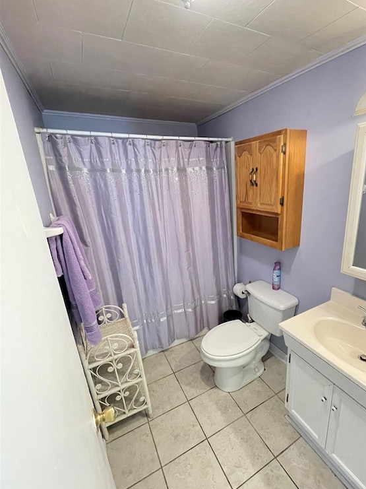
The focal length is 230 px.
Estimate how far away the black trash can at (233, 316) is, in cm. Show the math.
Edges: (222, 316), (242, 314)
Real span ~ 20.2 cm
Span in the image = sqrt((242 - 222)**2 + (316 - 314)**2) = 20 px
Depth = focal length * real span / span in the image = 230 * 20.2 / 20 = 232.3 cm
